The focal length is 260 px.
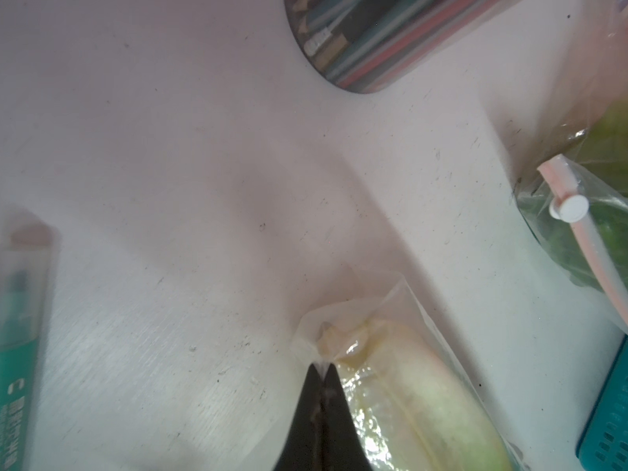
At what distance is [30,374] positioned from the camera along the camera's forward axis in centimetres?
11.0

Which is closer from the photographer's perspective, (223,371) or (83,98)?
(83,98)

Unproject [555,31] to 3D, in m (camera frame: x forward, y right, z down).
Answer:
(0.211, 0.201, -0.159)

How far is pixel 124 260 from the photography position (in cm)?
12.1

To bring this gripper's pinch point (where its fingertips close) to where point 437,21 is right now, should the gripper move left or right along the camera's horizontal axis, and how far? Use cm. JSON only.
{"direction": "right", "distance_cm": 4.5}

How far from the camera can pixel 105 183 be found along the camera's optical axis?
11.6cm

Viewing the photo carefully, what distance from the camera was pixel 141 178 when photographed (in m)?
0.120

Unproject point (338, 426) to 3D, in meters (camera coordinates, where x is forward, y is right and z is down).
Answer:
(0.067, 0.006, 0.045)

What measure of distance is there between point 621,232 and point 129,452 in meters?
0.291

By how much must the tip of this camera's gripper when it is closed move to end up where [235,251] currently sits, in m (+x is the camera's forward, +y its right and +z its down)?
(0.042, -0.043, -0.041)

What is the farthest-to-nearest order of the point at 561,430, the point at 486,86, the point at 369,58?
the point at 561,430 > the point at 486,86 > the point at 369,58

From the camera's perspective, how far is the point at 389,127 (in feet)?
0.536

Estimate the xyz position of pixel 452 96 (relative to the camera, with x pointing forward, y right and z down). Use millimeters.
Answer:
(178, 96, -90)

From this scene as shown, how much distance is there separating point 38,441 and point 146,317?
63 mm

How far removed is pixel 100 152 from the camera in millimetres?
114

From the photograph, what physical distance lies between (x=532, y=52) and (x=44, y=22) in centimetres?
30.2

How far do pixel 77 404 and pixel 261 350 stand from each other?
8.3 cm

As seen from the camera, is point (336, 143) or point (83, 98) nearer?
point (83, 98)

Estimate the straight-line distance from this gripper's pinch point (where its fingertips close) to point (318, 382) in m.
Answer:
0.015

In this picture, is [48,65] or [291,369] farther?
[291,369]

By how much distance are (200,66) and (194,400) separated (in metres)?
0.156

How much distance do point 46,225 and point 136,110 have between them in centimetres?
5.8

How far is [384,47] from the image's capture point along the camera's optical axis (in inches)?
4.56

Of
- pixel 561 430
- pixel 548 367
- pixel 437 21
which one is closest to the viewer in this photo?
pixel 437 21

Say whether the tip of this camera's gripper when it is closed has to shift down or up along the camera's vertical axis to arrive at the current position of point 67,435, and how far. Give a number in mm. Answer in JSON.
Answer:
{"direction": "down", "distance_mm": 35}

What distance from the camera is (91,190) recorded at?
114 millimetres

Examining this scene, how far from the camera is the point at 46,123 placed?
107 mm
